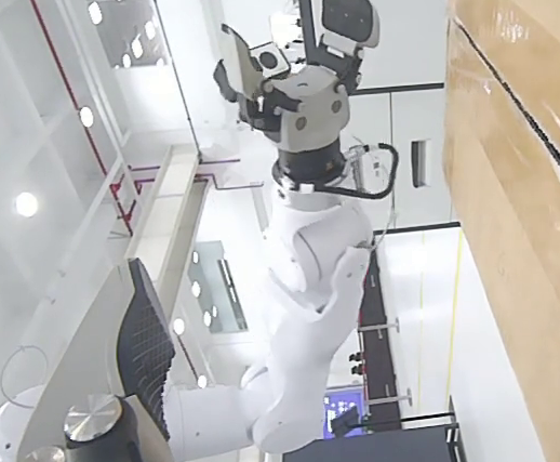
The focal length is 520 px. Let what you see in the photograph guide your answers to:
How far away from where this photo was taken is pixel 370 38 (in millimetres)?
423

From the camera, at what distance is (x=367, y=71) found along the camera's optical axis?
2.916 feet

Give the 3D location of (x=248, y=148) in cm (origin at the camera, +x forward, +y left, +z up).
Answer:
(672.4, 40.9, 95.4)

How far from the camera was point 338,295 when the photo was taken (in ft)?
1.789

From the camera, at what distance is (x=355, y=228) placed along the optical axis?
0.514m

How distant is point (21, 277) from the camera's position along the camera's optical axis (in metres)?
5.378

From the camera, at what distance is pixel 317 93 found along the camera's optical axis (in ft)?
1.384

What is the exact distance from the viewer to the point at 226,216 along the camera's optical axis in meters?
6.412

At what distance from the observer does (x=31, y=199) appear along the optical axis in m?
5.559

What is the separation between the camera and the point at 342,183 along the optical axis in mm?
491
